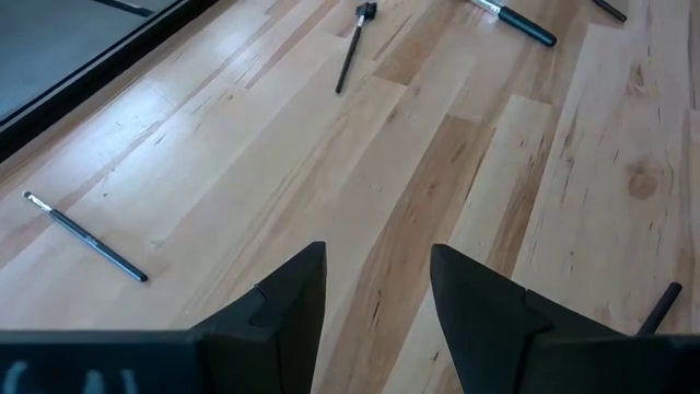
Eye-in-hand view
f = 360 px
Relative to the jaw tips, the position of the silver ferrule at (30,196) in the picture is higher.
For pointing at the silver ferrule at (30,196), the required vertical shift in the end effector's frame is down.
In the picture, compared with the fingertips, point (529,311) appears lower.
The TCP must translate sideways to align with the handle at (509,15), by 15.4 centimetres right.
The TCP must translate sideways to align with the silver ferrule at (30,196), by 26.4 centimetres left.
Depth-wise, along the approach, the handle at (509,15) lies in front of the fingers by 32.0 centimetres.
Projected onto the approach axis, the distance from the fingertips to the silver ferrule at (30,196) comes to 16.3 centimetres.
